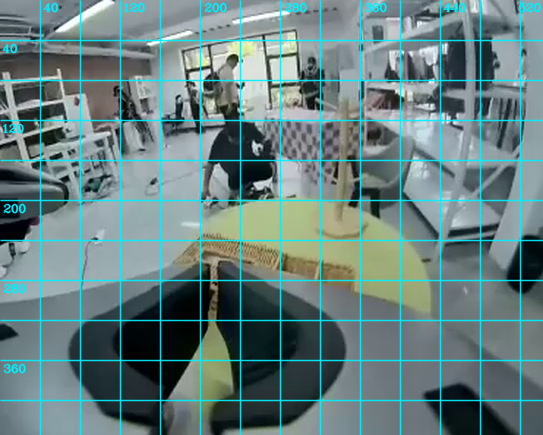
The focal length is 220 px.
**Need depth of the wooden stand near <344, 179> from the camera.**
Approximately 0.61 m.

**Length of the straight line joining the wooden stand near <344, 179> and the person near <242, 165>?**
Approximately 1.62 m.

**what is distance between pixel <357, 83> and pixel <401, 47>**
Approximately 3.31 m.

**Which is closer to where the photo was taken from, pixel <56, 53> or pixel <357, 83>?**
Pixel <56, 53>.

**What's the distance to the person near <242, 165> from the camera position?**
Approximately 2.10 m.

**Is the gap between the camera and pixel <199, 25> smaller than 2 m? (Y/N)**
N.

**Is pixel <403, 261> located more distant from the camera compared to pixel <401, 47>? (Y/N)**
N.

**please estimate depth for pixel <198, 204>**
Approximately 2.29 m.

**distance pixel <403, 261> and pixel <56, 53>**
Approximately 5.63 m.

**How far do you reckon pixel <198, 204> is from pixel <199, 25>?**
Approximately 4.23 m.

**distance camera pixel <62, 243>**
Approximately 1.57 m.

